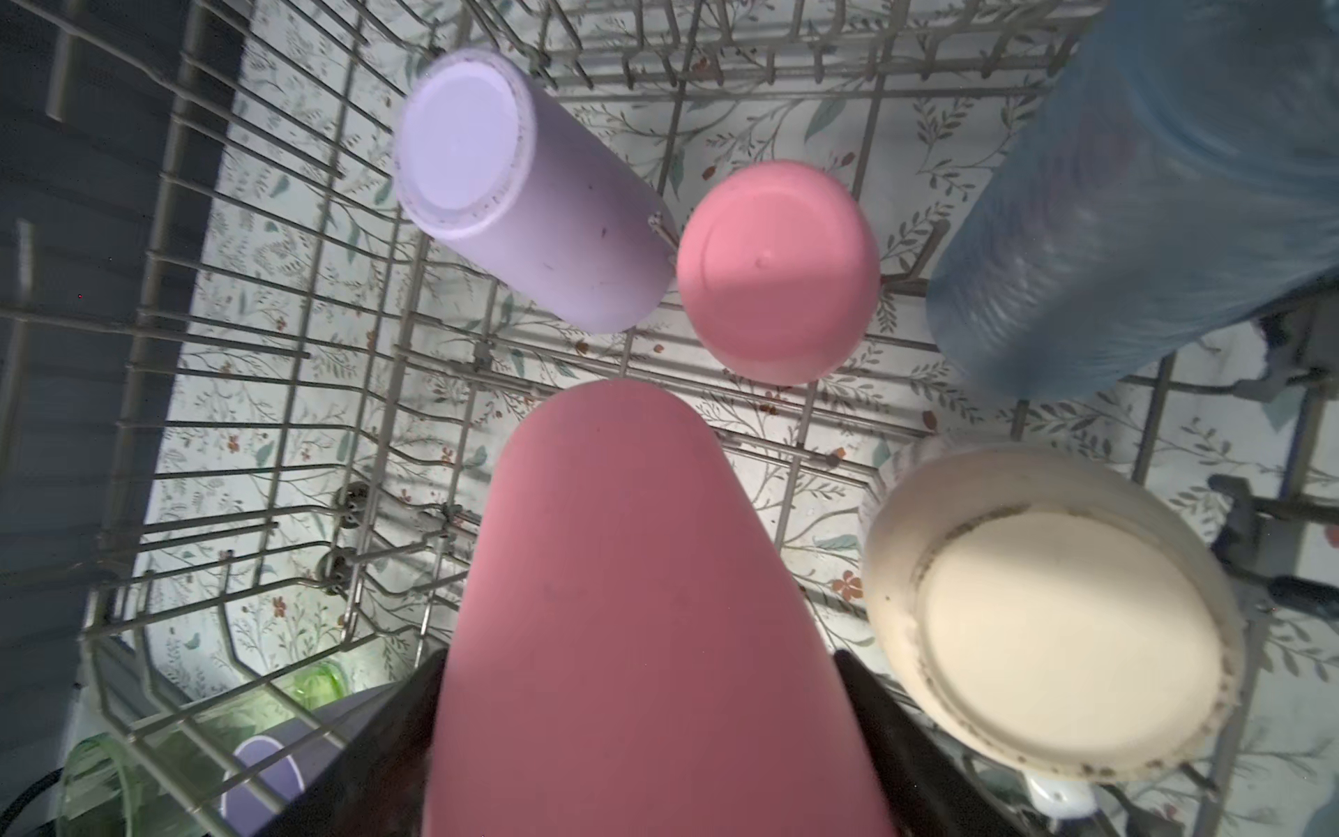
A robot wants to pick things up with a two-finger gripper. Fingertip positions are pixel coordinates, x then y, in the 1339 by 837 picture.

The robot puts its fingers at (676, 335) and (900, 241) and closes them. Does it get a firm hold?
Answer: Yes

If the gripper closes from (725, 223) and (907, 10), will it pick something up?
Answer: No

